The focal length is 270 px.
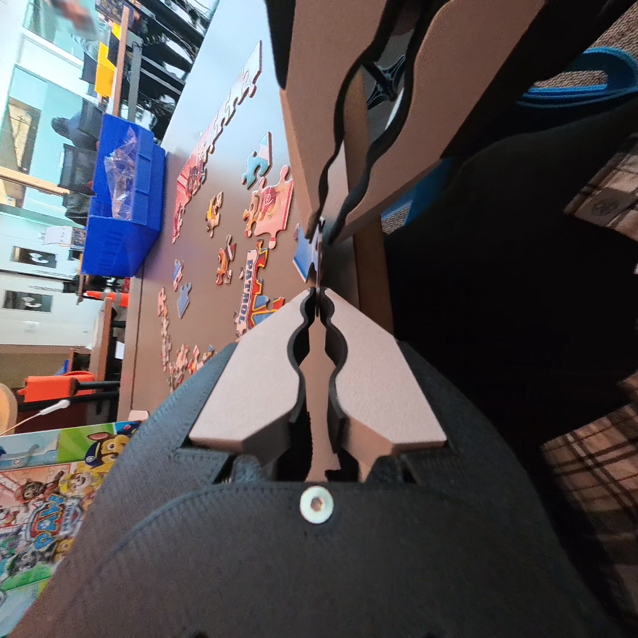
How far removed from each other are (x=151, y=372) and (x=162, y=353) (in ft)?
0.250

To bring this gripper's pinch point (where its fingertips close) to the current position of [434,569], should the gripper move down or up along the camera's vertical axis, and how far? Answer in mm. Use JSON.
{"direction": "down", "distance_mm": 54}

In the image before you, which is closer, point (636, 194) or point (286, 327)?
point (286, 327)

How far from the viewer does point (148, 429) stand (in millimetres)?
67

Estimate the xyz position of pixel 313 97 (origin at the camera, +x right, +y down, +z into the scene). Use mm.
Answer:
(-2, -75, 91)

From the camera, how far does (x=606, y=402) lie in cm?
15.1

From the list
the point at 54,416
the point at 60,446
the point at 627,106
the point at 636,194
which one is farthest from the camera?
the point at 54,416

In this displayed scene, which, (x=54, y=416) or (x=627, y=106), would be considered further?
(x=54, y=416)

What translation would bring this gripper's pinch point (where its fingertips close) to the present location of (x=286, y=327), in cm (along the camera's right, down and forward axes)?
(-1.2, 1.9, -4.9)

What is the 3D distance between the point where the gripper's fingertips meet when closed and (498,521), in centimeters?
12.0

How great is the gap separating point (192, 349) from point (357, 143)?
0.880 ft

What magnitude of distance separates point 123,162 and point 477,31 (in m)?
0.623

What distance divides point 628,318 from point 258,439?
7.99 inches

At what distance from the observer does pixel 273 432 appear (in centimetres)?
6.7

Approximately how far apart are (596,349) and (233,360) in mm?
202

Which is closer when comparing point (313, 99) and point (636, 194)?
point (313, 99)

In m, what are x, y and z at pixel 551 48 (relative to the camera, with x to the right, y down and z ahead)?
(0.065, -0.075, 0.074)

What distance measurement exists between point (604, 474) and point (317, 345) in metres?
0.174

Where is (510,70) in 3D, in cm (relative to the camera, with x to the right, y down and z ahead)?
(5.6, -7.3, 7.9)

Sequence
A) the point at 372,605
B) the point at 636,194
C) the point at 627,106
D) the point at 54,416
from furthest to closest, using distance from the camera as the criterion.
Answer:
the point at 54,416 > the point at 627,106 > the point at 636,194 > the point at 372,605

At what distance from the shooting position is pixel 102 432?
1.109 ft

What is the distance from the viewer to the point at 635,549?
136mm

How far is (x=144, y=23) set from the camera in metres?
2.150

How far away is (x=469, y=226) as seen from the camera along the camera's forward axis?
0.228 meters

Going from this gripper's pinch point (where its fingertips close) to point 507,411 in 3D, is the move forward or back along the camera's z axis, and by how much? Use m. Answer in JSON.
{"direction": "forward", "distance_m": 0.044}

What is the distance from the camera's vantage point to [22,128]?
15.793ft

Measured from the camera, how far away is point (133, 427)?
1.184ft
